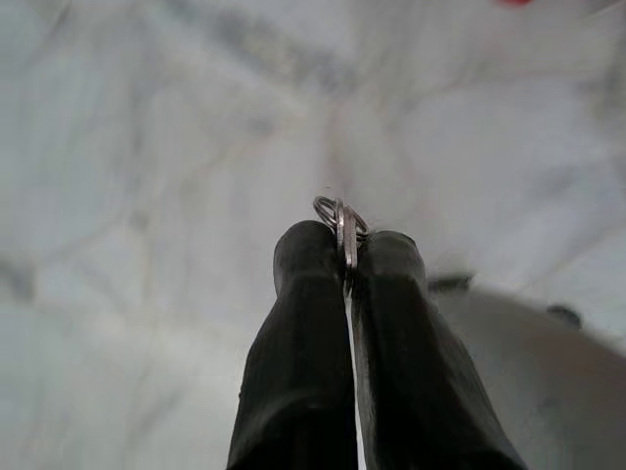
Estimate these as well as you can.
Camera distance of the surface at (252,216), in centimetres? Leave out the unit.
64.1
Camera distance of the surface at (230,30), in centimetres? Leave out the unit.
64.2
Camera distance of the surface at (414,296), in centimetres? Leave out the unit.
6.9
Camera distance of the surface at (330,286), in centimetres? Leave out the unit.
7.2
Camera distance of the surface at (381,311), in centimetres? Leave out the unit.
6.7
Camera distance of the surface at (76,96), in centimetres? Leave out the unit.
75.9
